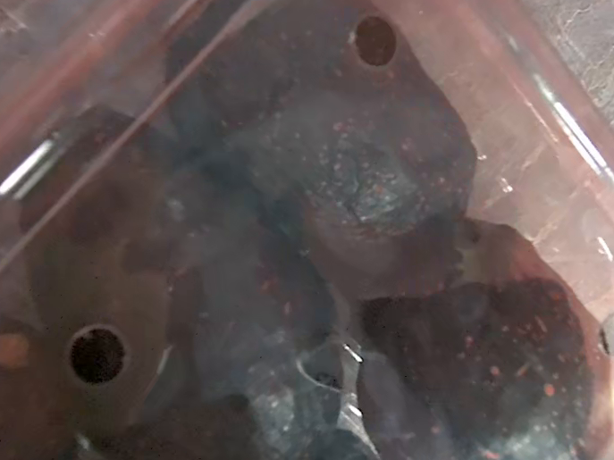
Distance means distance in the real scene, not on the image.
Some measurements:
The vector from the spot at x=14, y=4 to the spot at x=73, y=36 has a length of 1.6 centimeters.
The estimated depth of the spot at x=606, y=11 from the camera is 22.3 centimeters.
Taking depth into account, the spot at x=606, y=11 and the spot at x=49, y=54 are 19.3 centimeters apart.
